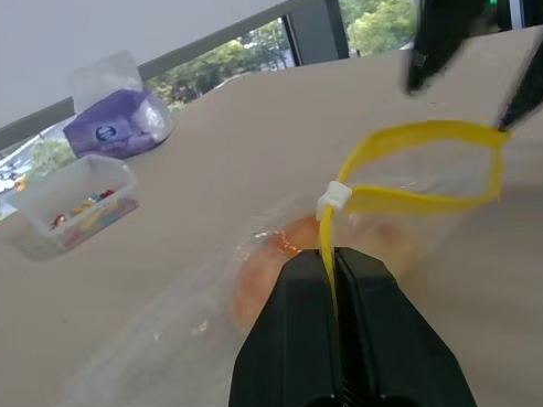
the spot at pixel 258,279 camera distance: 19.1 centimeters
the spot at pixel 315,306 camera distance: 6.9 centimeters
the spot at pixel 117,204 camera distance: 40.6 centimeters
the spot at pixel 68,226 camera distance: 38.0 centimeters
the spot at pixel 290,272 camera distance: 8.1 centimeters
